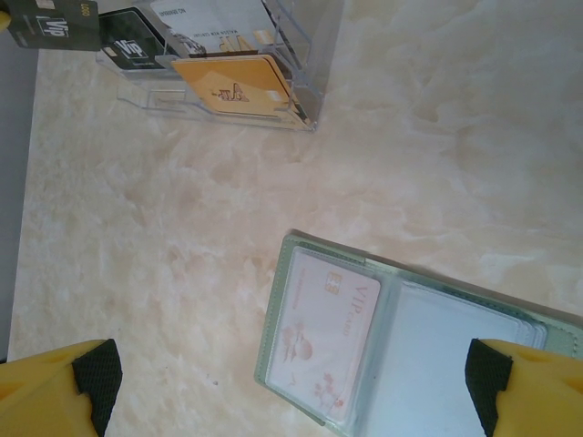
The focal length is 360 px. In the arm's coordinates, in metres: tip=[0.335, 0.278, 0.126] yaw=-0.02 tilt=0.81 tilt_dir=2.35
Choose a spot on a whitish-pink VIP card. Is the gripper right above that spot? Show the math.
Whitish-pink VIP card: at (328, 337)
Spot straight below the gripper: (421, 307)
Gap right in the picture ~ -0.055 m
Gap up in the picture ~ -0.022 m
Picture right, in the arm's axes = (cos(yaw), sin(yaw)) = (cos(-0.02), sin(-0.02)) = (1.000, -0.020)
Picture up, in the arm's axes = (-sin(yaw), cos(yaw)) = (0.020, 1.000)
Move = gap right * picture right + gap up * picture up = -0.055 * (1.000, -0.020) + (-0.022) * (0.020, 1.000) = (-0.055, -0.021) m
New position = tip + move = (0.335, 0.278) + (-0.055, -0.021) = (0.280, 0.257) m
Length of the move = sqrt((-0.055)**2 + (-0.021)**2) = 0.059 m
Lined up (within 0.02 m)? 0.059 >= 0.02, so no
